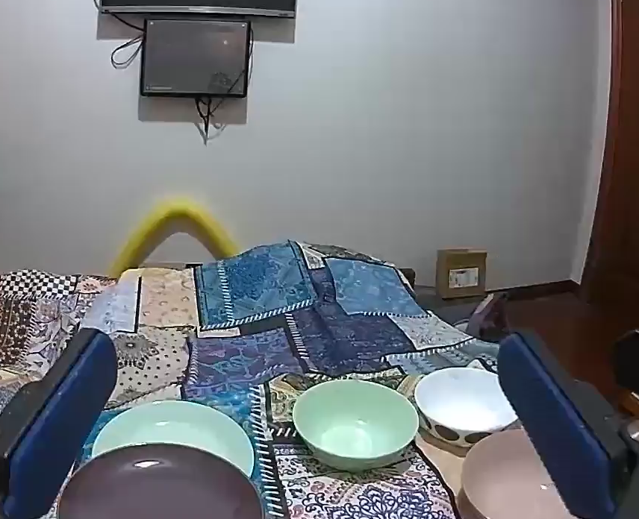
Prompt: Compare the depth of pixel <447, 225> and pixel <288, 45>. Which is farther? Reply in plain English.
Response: Of pixel <447, 225> and pixel <288, 45>, the camera is farther from pixel <447, 225>.

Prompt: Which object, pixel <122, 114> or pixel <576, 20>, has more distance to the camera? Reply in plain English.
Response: Between pixel <122, 114> and pixel <576, 20>, the greater distance from the camera belongs to pixel <576, 20>.

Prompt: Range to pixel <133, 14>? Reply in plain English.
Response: The estimated depth of pixel <133, 14> from the camera is 1.42 metres.

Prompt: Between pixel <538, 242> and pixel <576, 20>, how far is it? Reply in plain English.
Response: The 3D distance between pixel <576, 20> and pixel <538, 242> comes to 1.22 metres.

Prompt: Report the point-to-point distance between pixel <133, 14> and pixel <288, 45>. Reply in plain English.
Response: The vector from pixel <133, 14> to pixel <288, 45> has a length of 0.62 metres.

